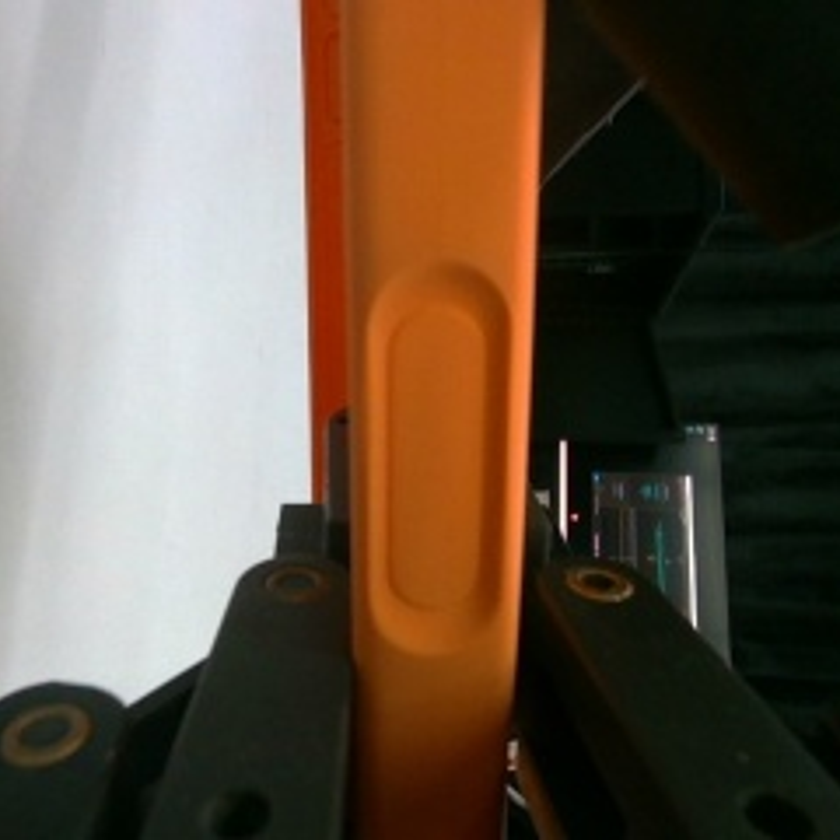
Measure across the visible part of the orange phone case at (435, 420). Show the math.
True size ≈ 1.3 cm
Opposite edges: (351, 420), (526, 420)
Size in pixels = 526 - 351 = 175 px
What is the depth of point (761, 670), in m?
1.915
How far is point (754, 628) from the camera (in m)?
1.938
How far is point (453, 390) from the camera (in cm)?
5.4
